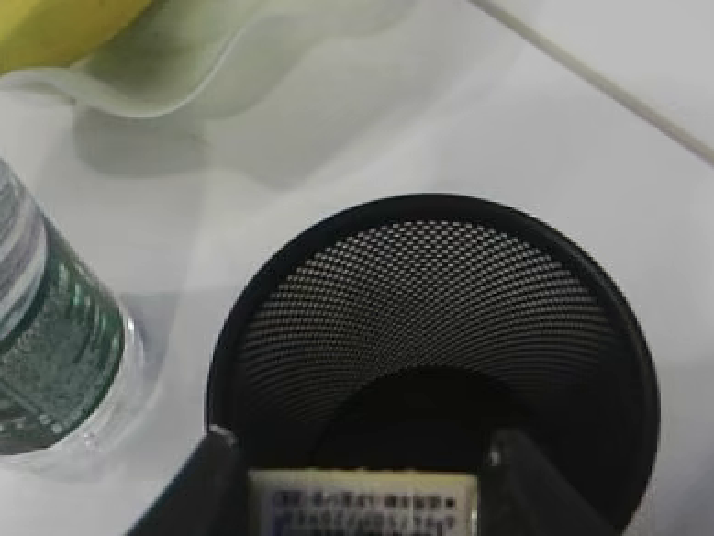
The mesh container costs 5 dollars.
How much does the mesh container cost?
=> 5 dollars
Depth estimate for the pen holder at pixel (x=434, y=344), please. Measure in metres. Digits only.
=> 0.251
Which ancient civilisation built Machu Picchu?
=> Machu Picchu was built by the Inca in the 15th century.
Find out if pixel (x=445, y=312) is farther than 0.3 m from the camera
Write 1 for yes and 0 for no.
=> 0
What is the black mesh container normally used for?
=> Holding pens and pencils
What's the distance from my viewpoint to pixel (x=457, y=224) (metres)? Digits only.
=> 0.190
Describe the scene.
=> A round black mesh container stands open on a white surface, with a gripper holding a light-coloured object with printed markings at its rim. A clear bottle with a green label is at the left. A wavy-edged pale dish with something yellow is at the top left, and a thin pale stick or cord crosses the top right.
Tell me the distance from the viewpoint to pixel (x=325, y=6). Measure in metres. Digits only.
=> 0.332
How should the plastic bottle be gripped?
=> Hold it gently but firmly around its middle so that it doesn't get crushed or slip.
